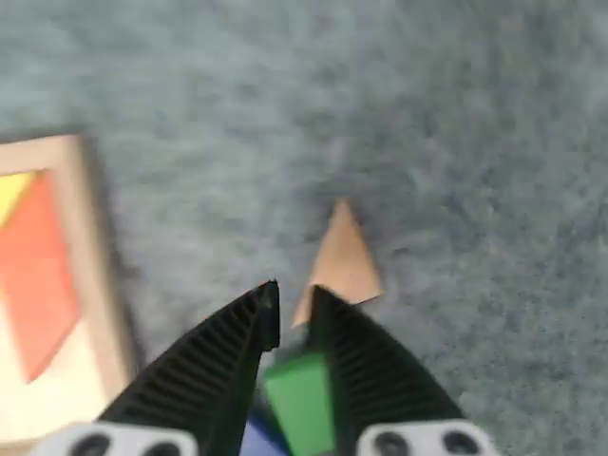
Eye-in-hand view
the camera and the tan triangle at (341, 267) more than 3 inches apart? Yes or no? Yes
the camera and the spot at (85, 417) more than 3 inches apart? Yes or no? Yes
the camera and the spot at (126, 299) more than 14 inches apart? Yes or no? No
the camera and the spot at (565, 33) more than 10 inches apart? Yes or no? No
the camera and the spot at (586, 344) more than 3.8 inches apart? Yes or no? Yes
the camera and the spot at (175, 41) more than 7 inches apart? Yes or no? No
